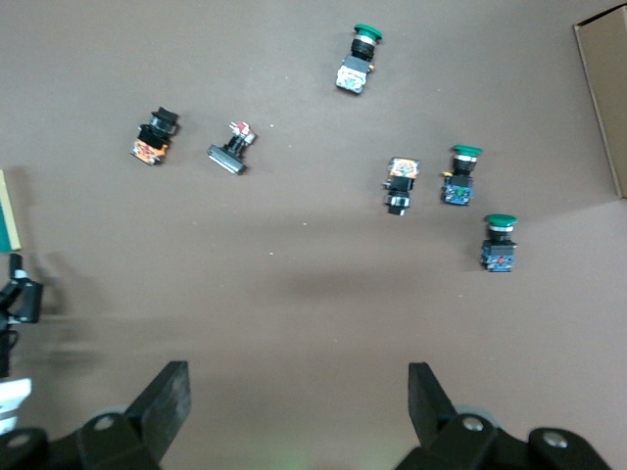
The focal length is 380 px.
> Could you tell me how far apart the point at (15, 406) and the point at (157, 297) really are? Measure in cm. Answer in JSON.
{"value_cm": 33.4}
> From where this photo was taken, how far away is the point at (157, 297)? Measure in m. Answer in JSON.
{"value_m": 0.588}
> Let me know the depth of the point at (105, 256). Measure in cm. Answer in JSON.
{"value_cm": 57.7}
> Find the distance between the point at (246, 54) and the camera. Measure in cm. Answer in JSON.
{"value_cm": 50.5}
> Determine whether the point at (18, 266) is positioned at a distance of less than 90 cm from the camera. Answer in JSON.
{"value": true}
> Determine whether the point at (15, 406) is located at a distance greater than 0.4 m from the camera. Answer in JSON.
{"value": true}
